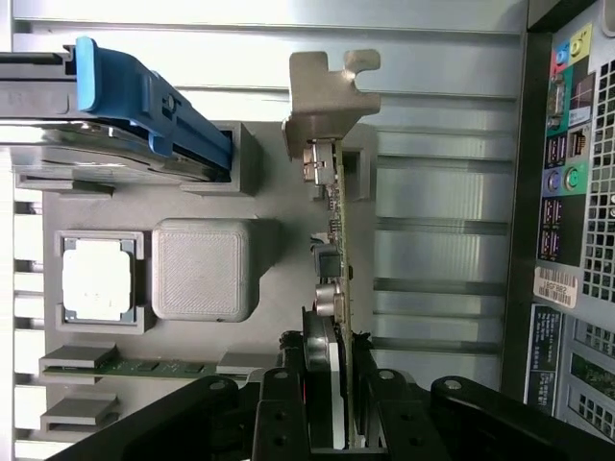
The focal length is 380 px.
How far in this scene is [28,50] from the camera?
0.816ft

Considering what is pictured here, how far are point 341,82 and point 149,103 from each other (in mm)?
54

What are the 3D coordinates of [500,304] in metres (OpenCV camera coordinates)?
(0.123, 0.044, 0.238)

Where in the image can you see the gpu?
(338, 241)

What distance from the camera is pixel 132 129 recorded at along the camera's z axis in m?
0.104

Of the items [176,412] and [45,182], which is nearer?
[176,412]

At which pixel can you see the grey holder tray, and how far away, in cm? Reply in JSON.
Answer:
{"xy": [280, 192], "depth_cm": 23.9}

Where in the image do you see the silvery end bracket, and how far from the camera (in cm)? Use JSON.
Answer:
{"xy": [329, 96], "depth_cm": 11.0}

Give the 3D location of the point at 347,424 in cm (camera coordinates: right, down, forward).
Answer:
(1.4, 6.3, 12.4)

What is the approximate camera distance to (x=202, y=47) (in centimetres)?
24.1

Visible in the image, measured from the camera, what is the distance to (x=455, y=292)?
0.791 ft

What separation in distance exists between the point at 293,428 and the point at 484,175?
20.9 cm

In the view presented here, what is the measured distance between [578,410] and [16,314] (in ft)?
1.177

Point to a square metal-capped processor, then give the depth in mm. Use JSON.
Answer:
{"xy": [97, 279], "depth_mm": 230}

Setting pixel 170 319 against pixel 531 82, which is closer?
pixel 170 319

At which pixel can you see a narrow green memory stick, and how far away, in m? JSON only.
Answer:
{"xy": [145, 367], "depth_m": 0.232}

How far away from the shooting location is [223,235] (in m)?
0.101

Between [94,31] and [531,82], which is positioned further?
[94,31]

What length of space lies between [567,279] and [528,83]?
0.114m

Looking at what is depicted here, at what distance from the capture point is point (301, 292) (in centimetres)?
24.1

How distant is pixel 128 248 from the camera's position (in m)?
0.230

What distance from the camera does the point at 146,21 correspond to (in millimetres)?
243
